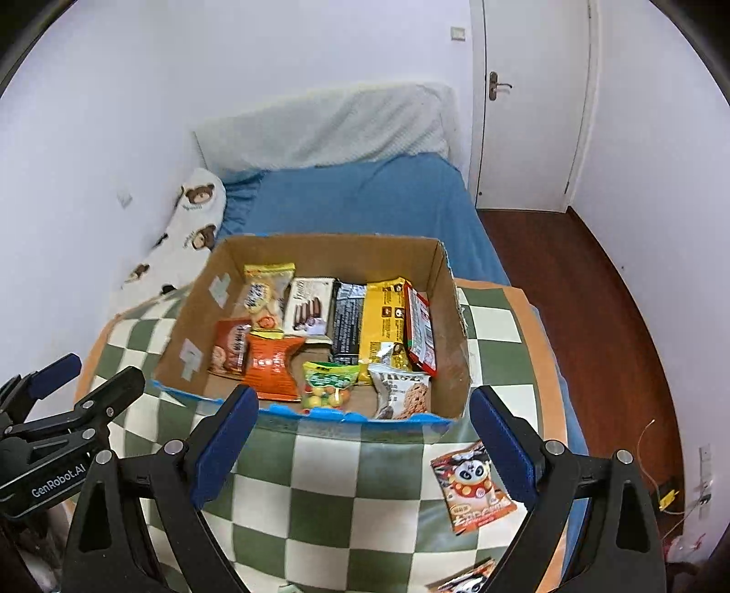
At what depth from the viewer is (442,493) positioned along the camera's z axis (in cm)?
27.4

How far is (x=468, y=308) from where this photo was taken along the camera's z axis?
17.23 inches

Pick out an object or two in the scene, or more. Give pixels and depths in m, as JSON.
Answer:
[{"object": "open cardboard box", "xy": [437, 292], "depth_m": 0.383}, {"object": "blue bed", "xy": [365, 196], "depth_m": 1.211}, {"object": "green-and-cream checked cloth", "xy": [328, 475], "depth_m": 0.293}]

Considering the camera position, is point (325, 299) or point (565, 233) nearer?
point (325, 299)

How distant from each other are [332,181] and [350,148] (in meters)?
0.286

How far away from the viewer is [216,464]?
0.227 ft

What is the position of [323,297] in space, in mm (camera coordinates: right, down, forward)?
(-60, -16, 412)

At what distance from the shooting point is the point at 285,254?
0.410m

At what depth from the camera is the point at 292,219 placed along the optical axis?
3.872 feet

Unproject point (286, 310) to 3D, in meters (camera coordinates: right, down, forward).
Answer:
(-0.113, 0.004, 0.399)

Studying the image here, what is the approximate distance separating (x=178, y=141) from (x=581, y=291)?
2541 millimetres

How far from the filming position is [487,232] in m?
1.660

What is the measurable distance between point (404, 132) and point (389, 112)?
0.477 ft

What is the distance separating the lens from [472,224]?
1.019m

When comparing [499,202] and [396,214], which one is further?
[499,202]

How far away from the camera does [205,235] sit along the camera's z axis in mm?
1142

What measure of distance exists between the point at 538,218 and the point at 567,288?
679 mm

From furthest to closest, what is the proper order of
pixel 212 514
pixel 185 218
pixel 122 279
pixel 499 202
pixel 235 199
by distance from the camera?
pixel 499 202, pixel 235 199, pixel 185 218, pixel 122 279, pixel 212 514
